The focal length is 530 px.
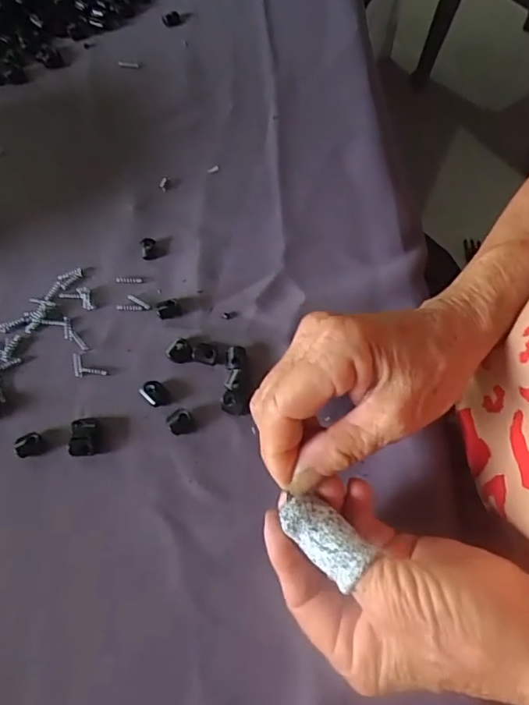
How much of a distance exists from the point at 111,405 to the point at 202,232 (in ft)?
0.437

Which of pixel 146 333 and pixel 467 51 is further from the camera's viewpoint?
pixel 467 51

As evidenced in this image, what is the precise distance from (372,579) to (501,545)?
94 mm

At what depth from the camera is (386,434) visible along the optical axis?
227mm

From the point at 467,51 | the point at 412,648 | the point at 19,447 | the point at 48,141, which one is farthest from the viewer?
the point at 467,51

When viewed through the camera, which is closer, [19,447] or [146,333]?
[19,447]

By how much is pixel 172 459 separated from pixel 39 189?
0.722 ft

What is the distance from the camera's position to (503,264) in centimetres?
26.2

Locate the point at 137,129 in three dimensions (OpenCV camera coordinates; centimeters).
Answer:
(-9.7, -17.1, 40.3)

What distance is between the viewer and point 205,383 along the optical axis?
31.9 cm

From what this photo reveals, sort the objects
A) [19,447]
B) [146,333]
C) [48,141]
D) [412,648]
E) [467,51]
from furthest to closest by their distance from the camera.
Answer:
[467,51] > [48,141] > [146,333] > [19,447] > [412,648]

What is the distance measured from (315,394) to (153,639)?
155 millimetres

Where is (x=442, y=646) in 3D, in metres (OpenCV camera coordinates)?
(0.069, 0.115, 0.205)

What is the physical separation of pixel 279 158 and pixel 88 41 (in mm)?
200

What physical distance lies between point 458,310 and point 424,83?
3.219 feet

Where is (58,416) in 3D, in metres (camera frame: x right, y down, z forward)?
(-0.122, 0.038, 0.311)

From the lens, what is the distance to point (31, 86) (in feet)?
1.351

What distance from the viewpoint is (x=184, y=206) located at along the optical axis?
1.223 ft

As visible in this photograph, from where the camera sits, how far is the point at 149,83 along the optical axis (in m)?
0.421

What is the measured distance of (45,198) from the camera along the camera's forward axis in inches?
14.65

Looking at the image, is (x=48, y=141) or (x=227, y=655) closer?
(x=227, y=655)

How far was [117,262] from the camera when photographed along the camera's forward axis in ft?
1.159

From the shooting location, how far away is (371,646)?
22.5 centimetres
